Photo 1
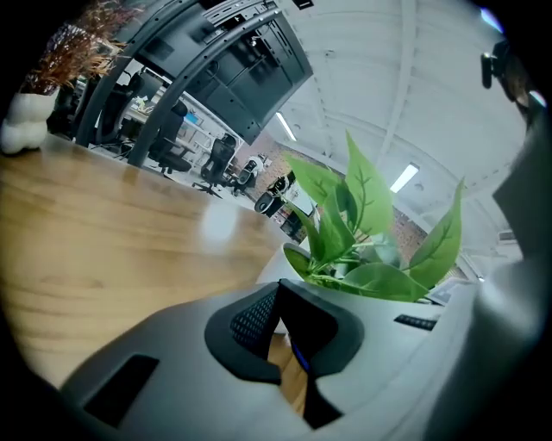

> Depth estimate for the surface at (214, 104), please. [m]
0.4
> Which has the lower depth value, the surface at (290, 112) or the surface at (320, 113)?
surface at (320, 113)
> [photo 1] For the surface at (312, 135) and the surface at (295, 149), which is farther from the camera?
surface at (295, 149)
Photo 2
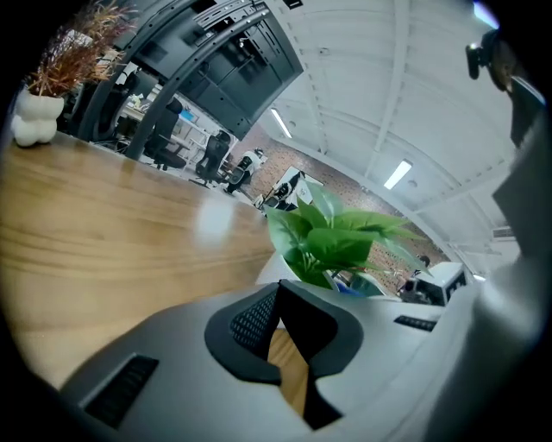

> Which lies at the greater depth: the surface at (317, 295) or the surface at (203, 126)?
surface at (203, 126)
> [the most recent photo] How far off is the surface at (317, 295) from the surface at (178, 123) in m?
3.5
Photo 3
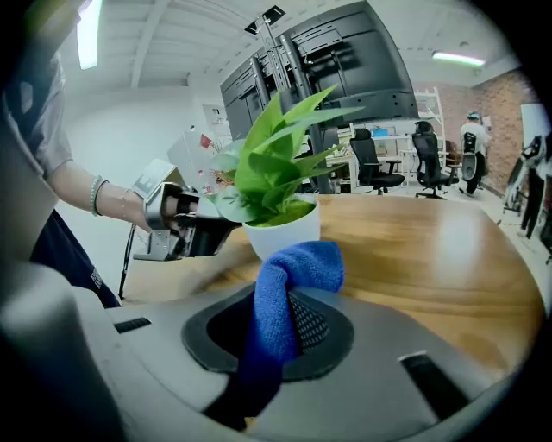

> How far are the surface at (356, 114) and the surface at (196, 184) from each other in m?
1.5
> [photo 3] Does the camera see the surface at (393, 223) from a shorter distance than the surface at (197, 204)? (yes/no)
No
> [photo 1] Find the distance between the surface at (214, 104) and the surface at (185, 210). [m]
0.5
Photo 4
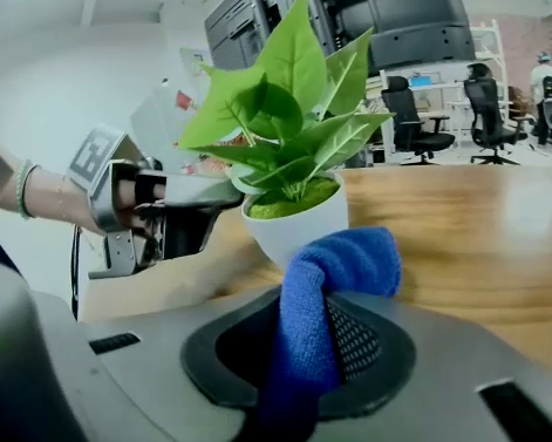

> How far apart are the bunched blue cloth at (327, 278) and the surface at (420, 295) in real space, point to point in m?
0.1
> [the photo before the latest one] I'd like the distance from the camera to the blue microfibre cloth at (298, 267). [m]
0.1
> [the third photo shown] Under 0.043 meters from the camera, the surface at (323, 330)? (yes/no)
No
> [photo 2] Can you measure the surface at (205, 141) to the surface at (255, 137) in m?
1.9
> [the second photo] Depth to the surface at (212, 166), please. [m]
1.9
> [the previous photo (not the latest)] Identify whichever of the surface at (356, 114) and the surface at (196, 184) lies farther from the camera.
surface at (196, 184)
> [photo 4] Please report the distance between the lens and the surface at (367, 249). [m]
0.1
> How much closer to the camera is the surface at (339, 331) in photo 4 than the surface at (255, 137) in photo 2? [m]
3.7
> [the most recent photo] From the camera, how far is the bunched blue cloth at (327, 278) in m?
0.1
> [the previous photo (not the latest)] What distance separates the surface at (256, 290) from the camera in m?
0.1
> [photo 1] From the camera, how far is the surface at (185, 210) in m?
0.2
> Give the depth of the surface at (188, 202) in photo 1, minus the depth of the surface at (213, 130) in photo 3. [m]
-1.4
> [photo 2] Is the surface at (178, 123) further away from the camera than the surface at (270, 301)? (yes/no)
Yes
